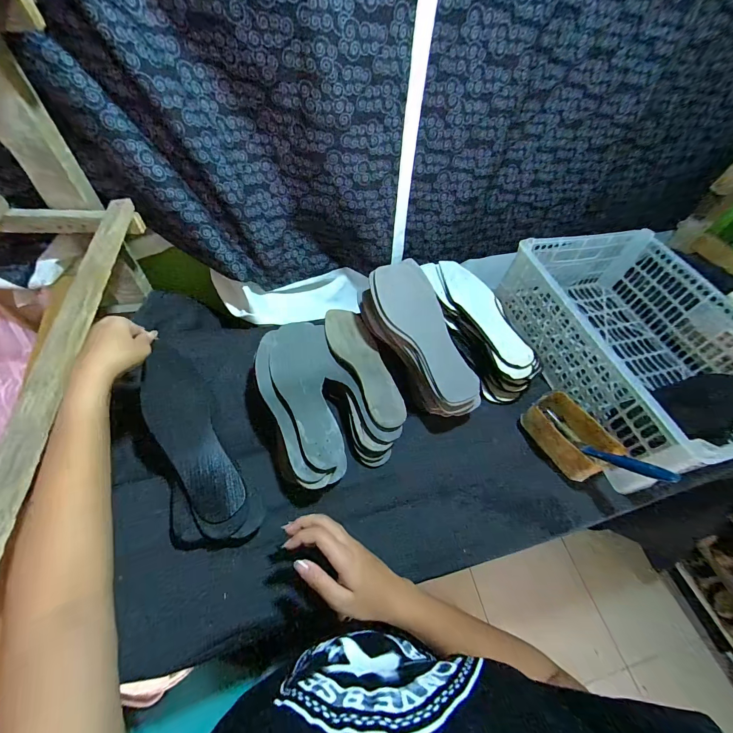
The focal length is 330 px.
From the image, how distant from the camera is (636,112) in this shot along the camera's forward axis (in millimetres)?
677

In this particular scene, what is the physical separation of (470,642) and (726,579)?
1018 millimetres

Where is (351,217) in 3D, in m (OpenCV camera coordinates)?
(-0.030, -0.297, 0.664)

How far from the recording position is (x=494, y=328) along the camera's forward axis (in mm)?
596

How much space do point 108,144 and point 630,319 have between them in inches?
38.14

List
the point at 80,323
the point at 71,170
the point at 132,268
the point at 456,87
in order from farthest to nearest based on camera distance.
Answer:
the point at 132,268 → the point at 456,87 → the point at 71,170 → the point at 80,323

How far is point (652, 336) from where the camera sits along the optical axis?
0.674 metres

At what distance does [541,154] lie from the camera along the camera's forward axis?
2.274 feet

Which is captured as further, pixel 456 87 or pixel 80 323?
pixel 456 87

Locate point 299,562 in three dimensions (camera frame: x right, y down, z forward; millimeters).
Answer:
(-67, 196, 332)

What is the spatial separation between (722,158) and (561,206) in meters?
0.333

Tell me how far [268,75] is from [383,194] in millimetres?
256

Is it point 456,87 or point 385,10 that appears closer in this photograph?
point 385,10

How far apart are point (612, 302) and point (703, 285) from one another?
160 mm

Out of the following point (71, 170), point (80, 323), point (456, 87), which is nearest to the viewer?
point (80, 323)

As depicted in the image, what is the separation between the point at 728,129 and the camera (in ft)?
2.402

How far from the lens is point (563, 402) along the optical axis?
0.540 m

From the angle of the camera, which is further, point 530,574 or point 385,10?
point 530,574

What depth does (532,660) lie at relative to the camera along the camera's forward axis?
1.143ft

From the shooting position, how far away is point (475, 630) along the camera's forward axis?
35.6cm

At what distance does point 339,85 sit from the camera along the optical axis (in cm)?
48.5

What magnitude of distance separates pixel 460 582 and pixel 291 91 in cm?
142.1

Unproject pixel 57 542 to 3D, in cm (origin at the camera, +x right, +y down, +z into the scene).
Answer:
(-23.6, 13.4, 25.4)
